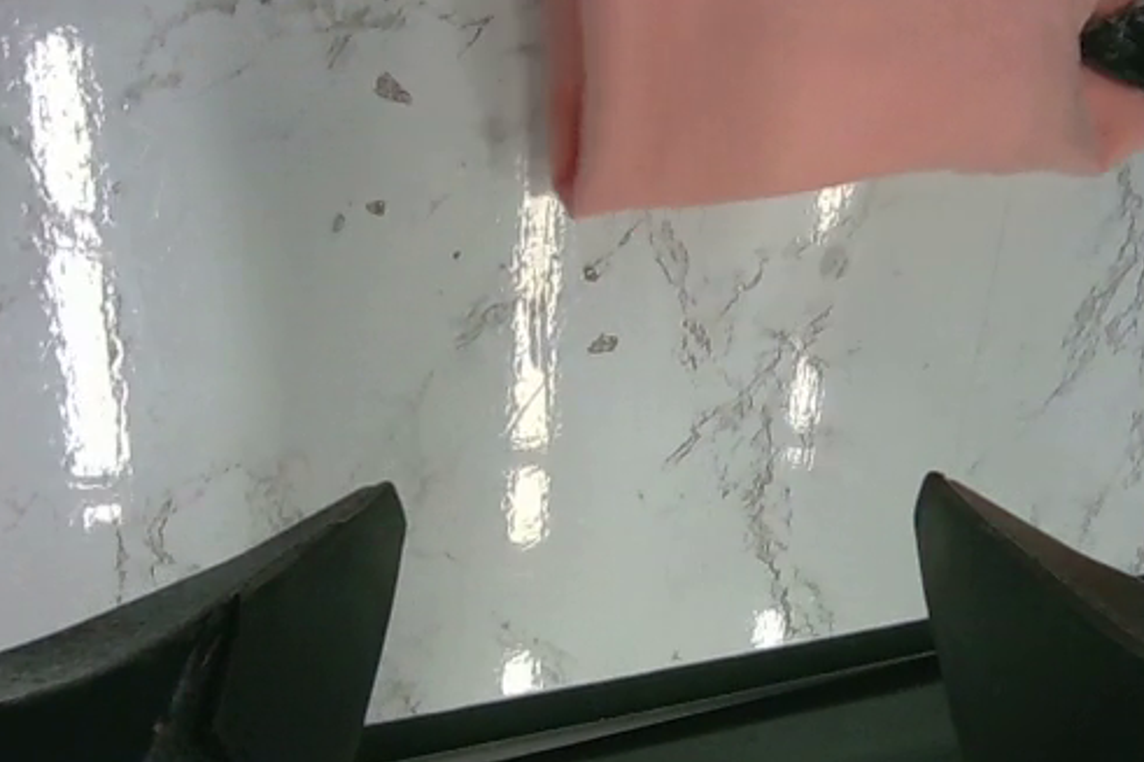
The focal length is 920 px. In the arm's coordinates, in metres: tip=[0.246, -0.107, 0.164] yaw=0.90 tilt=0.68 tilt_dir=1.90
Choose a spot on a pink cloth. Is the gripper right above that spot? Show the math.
Pink cloth: at (795, 3)
Where the gripper would land: (459, 298)
Gap right in the picture: about 0.092 m
Gap up in the picture: about 0.085 m
Picture right, in the arm's axes = (cos(yaw), sin(yaw)) = (cos(0.90), sin(0.90)) = (0.622, 0.783)
Picture up, in the arm's axes = (-sin(yaw), cos(yaw)) = (-0.783, 0.622)
Move = gap right * picture right + gap up * picture up = 0.092 * (0.622, 0.783) + 0.085 * (-0.783, 0.622) = (-0.009, 0.125) m
Target = tip + move = (0.246, -0.107) + (-0.009, 0.125) = (0.237, 0.018) m
Distance to move = sqrt((-0.009)^2 + 0.125^2) = 0.125 m
Lined up (within 0.02 m)? 0.125 >= 0.02, so no
